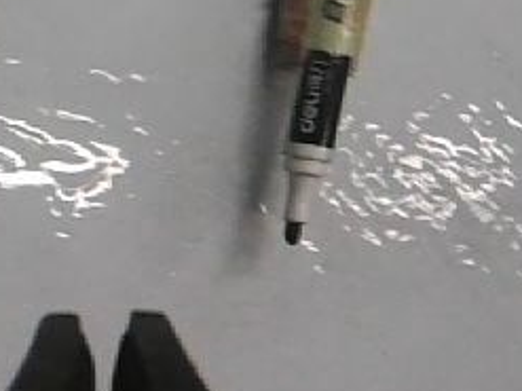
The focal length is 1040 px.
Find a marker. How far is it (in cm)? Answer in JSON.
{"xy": [341, 3], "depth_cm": 30.6}
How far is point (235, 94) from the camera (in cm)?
32.4
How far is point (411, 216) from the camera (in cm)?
34.5
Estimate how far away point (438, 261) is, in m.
0.349
